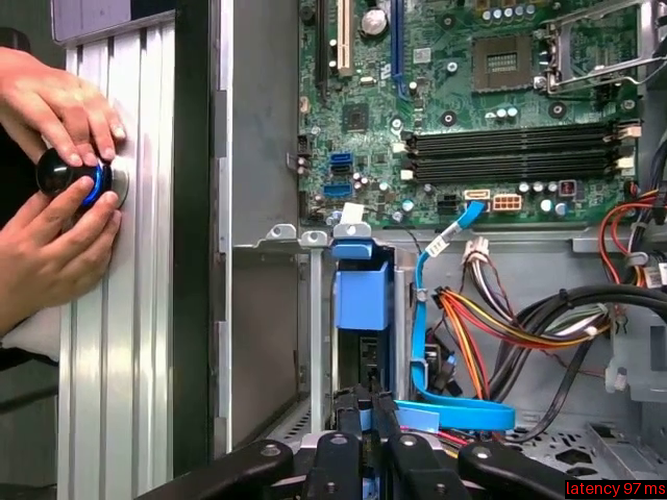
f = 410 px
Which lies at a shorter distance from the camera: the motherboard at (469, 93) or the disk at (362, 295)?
disk
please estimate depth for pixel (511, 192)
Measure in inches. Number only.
11.8
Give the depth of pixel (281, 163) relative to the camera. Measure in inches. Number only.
12.6
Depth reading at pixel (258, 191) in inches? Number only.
11.1
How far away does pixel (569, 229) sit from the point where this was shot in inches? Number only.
11.7
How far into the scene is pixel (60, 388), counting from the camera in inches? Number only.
17.1
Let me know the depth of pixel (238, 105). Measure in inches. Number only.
10.0
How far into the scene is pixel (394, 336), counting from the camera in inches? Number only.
7.6
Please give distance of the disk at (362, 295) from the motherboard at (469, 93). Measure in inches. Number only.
8.2
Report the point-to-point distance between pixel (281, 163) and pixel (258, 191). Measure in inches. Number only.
1.9
